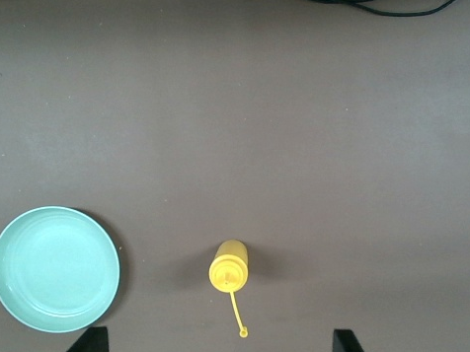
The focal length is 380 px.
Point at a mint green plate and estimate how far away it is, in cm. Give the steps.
Position in the image: (54, 265)
Edge pixels: (55, 207), (55, 331)
Size in pixels = 331 - 207 = 124 px
Actual size ≈ 19.6 cm
Depth = focal length * actual size / size in pixels = 380 * 19.6 / 124 = 60.1 cm
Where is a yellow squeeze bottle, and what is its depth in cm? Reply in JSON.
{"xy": [228, 270], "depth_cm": 45.8}
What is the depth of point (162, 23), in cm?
59.0
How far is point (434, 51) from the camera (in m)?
0.592
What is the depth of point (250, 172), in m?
0.603
